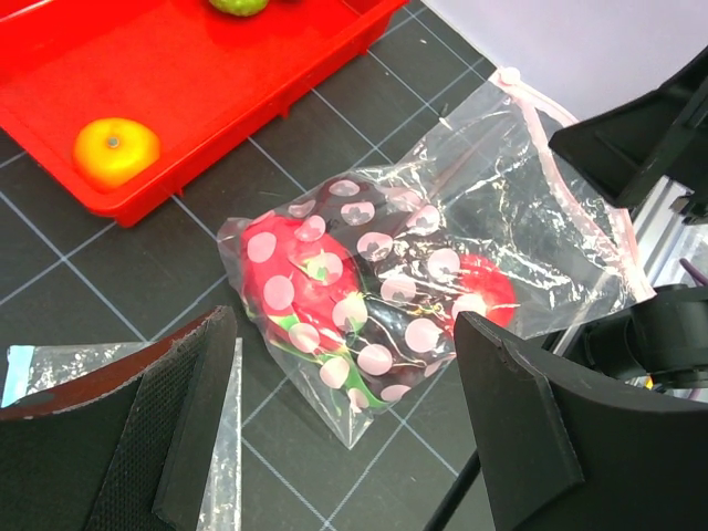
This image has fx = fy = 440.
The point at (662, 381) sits 38.3 cm from the camera.
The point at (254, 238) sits 34.4 cm from the camera.
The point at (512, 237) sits 36.1 cm from the camera.
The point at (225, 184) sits 44.3 cm from the camera.
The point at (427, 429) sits 41.2 cm from the camera.
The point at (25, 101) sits 41.5 cm from the camera.
